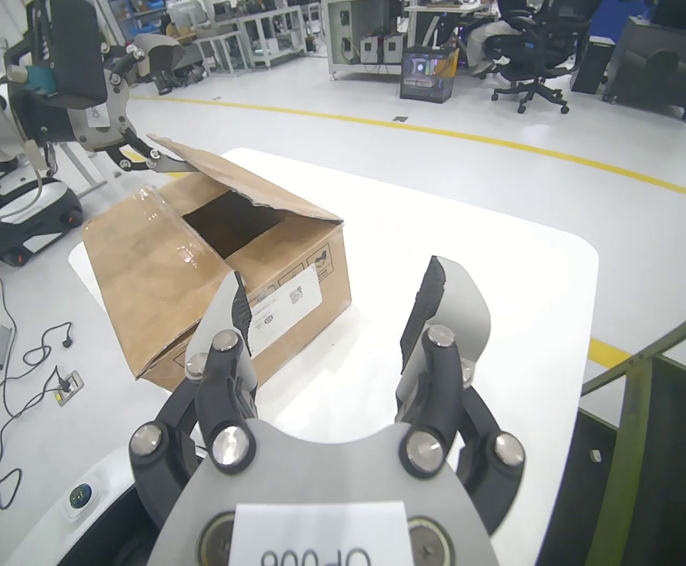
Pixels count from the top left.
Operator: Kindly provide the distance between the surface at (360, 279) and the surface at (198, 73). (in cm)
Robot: 546.0 cm
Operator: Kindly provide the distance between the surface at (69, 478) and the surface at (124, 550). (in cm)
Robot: 55.1 cm
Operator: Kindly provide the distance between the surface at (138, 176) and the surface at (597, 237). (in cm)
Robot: 318.1 cm
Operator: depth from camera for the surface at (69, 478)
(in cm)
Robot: 80.2 cm
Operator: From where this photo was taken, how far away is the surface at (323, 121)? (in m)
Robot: 2.363 m
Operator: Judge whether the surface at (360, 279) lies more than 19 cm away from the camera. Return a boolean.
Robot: true
